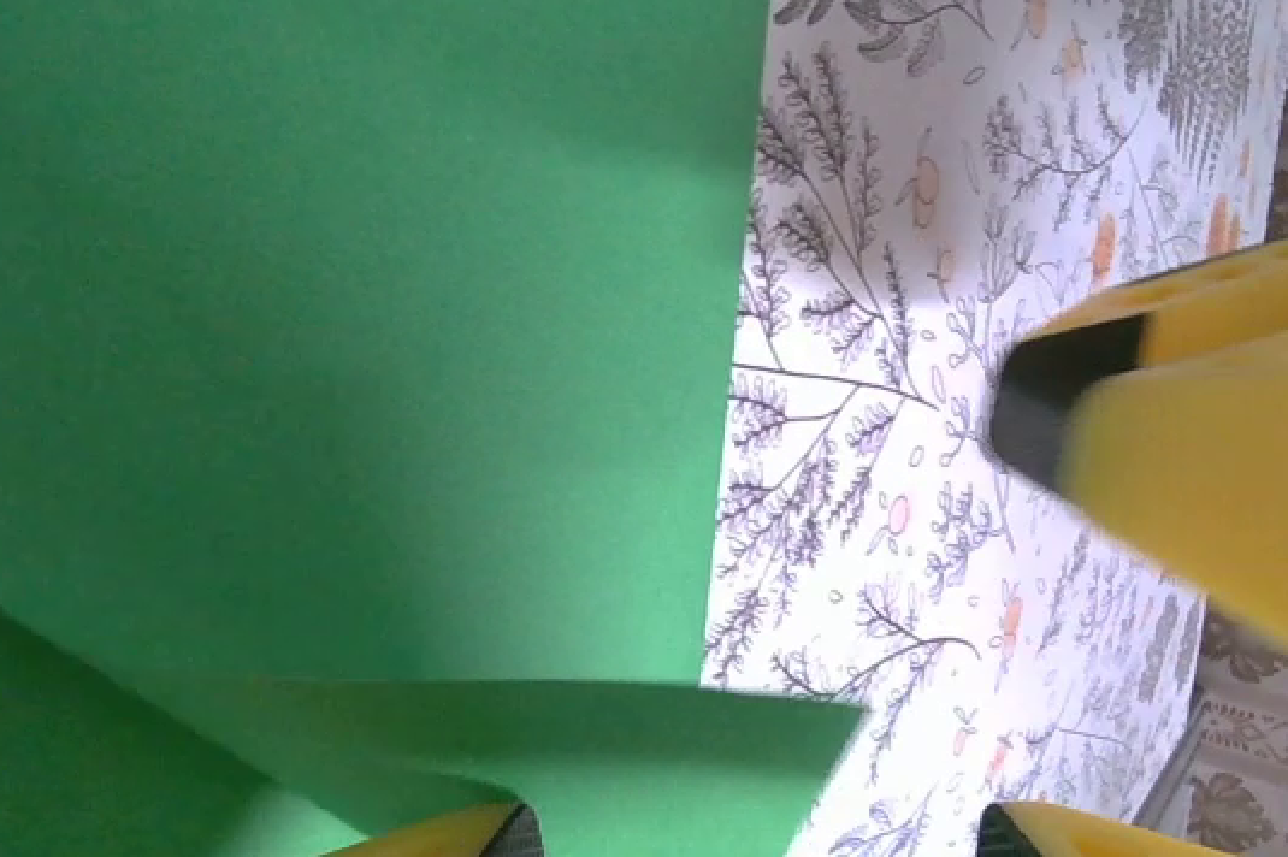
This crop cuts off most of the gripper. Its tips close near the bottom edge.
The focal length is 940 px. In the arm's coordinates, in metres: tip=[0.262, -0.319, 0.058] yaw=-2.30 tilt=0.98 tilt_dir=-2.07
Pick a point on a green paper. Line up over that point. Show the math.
Green paper: pixel (383, 747)
Where the gripper would land: (479, 730)
Gap right in the picture ≈ -0.017 m
Gap up in the picture ≈ 0.007 m
Picture right, in the arm's axes = (cos(yaw), sin(yaw)) = (cos(-2.30), sin(-2.30)) = (-0.666, -0.746)
Picture up, in the arm's axes = (-sin(yaw), cos(yaw)) = (0.746, -0.666)
Move = gap right × picture right + gap up × picture up = -0.017 × (-0.666, -0.746) + 0.007 × (0.746, -0.666) = (0.017, 0.008) m
New position = tip + move = (0.262, -0.319) + (0.017, 0.008) = (0.279, -0.311) m
Distance to move = √(0.017² + 0.008²) = 0.019 m
Lined up to begin with (within 0.02 m)? 0.019 < 0.02, so yes
